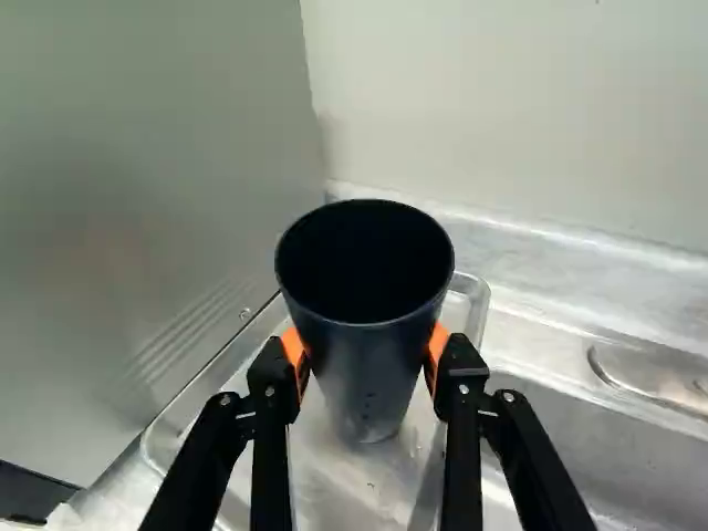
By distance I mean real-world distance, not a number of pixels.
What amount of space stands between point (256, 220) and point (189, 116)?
10.0 centimetres

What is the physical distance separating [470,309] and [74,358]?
0.350 metres

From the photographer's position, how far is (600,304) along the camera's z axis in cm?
31.9

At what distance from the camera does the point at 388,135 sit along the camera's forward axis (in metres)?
0.338

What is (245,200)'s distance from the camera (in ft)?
0.796

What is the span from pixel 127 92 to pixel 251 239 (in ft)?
0.453

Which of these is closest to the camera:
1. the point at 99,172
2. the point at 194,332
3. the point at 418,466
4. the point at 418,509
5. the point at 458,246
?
the point at 99,172

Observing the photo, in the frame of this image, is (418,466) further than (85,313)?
Yes

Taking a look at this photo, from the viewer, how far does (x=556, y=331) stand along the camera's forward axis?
312 millimetres

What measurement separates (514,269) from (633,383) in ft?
0.532

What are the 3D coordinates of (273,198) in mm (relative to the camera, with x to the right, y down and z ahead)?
(-93, -80, 273)

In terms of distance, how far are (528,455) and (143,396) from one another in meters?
0.260

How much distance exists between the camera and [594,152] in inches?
10.25

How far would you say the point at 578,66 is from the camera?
0.751 feet

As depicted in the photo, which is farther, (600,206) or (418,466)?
(600,206)

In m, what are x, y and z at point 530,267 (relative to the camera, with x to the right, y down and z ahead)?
(0.211, -0.011, 0.332)

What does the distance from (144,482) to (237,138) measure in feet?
0.957

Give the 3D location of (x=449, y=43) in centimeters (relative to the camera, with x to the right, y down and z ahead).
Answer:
(8.5, -23.0, 25.8)

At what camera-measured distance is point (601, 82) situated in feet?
0.748

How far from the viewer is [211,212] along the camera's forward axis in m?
0.216

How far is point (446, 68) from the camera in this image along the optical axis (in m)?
0.271

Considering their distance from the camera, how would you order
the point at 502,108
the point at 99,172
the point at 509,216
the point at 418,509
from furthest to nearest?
the point at 509,216
the point at 502,108
the point at 418,509
the point at 99,172
